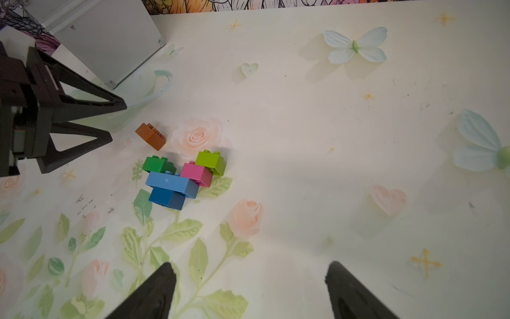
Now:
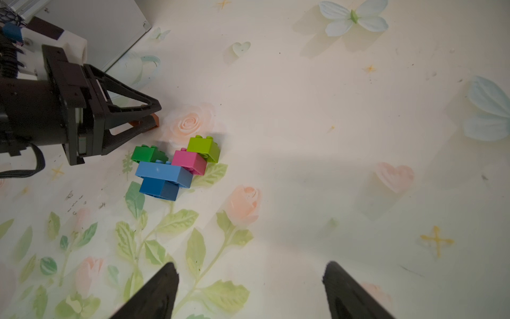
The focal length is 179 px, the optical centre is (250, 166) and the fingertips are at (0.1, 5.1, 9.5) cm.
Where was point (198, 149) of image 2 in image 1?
[205, 163]
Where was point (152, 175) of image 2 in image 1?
[161, 185]
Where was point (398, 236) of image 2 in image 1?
[390, 257]
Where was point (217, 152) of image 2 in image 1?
[223, 166]
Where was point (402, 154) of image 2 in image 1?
[395, 178]
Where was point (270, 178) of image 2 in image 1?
[271, 193]
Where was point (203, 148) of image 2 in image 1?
[210, 163]
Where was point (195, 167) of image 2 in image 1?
[202, 179]
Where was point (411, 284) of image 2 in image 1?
[401, 303]
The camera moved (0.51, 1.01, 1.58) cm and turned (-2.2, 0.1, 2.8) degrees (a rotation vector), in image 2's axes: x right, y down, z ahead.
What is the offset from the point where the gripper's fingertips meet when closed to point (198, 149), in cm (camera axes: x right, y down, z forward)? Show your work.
Match in image 1: (205, 163)
Lens distortion: small
Without the rotation = (205, 163) rotated by (2.2, -0.1, -2.8) degrees = (204, 158)
Parallax in y = 158 - 149 = 9 px, too small to triangulate
Depth by eye ~ 22.9 cm
Right of the camera ~ -6.7 cm
Down from the camera ~ -2.0 cm
From the fingertips = (right, down, depth) - fingertips = (-6.7, -2.0, 22.9) - (0.1, 5.1, 9.5) = (-6.8, -7.1, 13.4) cm
Is that point where the fingertips would close? no
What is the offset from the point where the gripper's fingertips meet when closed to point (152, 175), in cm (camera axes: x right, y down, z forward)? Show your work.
Match in image 1: (161, 185)
Lens distortion: small
Without the rotation = (161, 185) rotated by (2.2, -0.1, -2.8) degrees = (162, 182)
Parallax in x = 162 - 152 = 10 px
Pixels from centre = 162 - 250 = -88 px
Depth = (focal length * move right - pixels from centre * move ahead) / parallax = (179 * 0.51 - (-88) * 1.58) / 10 = (91.29 - (-139.04)) / 10 = 230.33 / 10 = 23.0 cm
Right of the camera = (x - centre x) * depth / focal length = (152 - 250) * 23.0 / 179 = -12.6 cm
Down from the camera = (y - centre y) * depth / focal length = (175 - 166) * 23.0 / 179 = 1.2 cm
From the fingertips = (right, down, depth) - fingertips = (-12.6, 1.2, 23.0) - (0.1, 5.1, 9.5) = (-12.7, -3.9, 13.5) cm
Is that point where the fingertips would close? no
